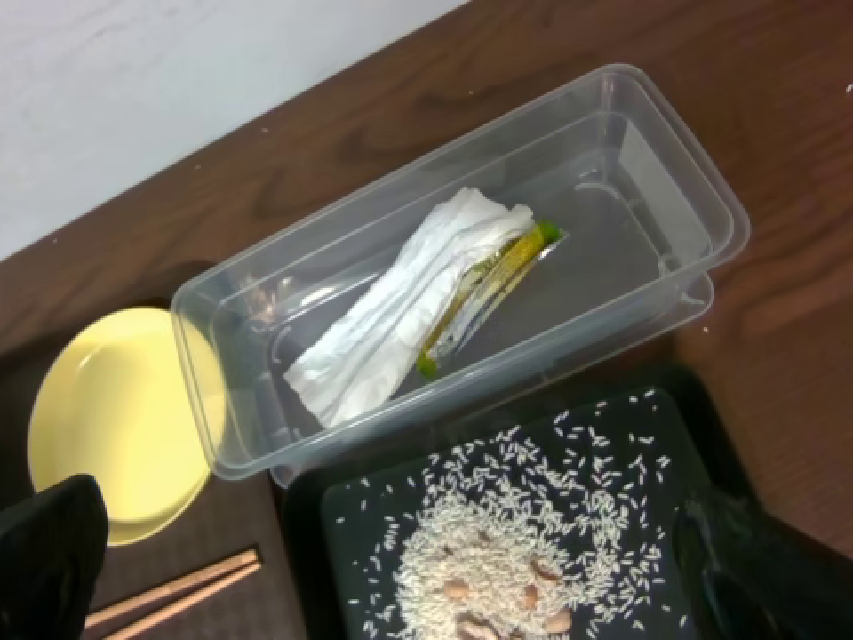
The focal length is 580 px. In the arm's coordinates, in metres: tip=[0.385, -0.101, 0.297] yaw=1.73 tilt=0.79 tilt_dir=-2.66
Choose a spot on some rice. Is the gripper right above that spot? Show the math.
Rice: pixel (503, 552)
Where the gripper would land: (526, 512)
Error right in the image ≈ -0.015 m
Error up in the image ≈ -0.024 m
Image right, in the arm's axes = (cos(yaw), sin(yaw)) = (cos(1.73), sin(1.73)) = (-0.159, 0.987)
Image up, in the arm's axes = (-sin(yaw), cos(yaw)) = (-0.987, -0.159)
Move = error right × image right + error up × image up = -0.015 × (-0.159, 0.987) + (-0.024) × (-0.987, -0.159) = (0.026, -0.011) m
Goal = tip + move = (0.385, -0.101) + (0.026, -0.011) = (0.411, -0.112) m
Length of the move = √(0.026² + (-0.011)²) = 0.028 m
Lined up (within 0.02 m)? 0.028 ≥ 0.02, so no
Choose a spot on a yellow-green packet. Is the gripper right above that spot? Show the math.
Yellow-green packet: pixel (491, 290)
Where the gripper would land: (526, 512)
Error right in the image ≈ -0.012 m
Error up in the image ≈ 0.143 m
Image right, in the arm's axes = (cos(yaw), sin(yaw)) = (cos(1.73), sin(1.73)) = (-0.159, 0.987)
Image up, in the arm's axes = (-sin(yaw), cos(yaw)) = (-0.987, -0.159)
Move = error right × image right + error up × image up = -0.012 × (-0.159, 0.987) + 0.143 × (-0.987, -0.159) = (-0.139, -0.035) m
Goal = tip + move = (0.385, -0.101) + (-0.139, -0.035) = (0.246, -0.136) m
Length of the move = √((-0.139)² + (-0.035)²) = 0.143 m
Lined up (within 0.02 m)? 0.143 ≥ 0.02, so no
